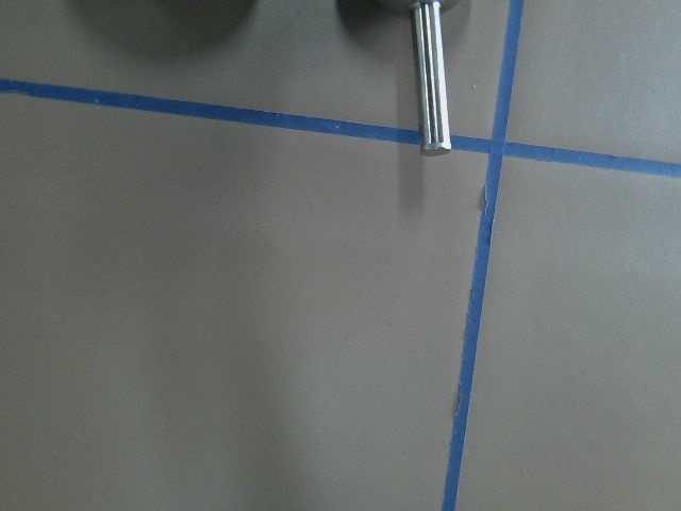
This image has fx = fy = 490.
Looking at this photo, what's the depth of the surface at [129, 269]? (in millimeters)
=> ~351 millimeters
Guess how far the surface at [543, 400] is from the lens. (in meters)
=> ~0.374 meters
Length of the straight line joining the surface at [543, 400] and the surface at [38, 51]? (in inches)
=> ~17.4 inches
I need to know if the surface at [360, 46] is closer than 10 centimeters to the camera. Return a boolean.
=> false
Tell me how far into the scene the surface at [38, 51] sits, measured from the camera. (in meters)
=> ~0.338 meters
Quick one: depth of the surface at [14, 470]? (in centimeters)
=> ~35.5 centimeters
